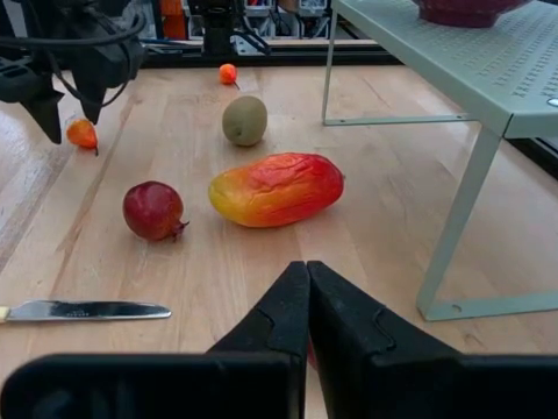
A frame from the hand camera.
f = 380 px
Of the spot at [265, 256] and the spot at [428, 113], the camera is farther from the spot at [428, 113].
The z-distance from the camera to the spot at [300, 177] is 32.3 cm.
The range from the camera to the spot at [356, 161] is 43.9 cm.
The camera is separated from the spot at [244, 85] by 62.3 cm.
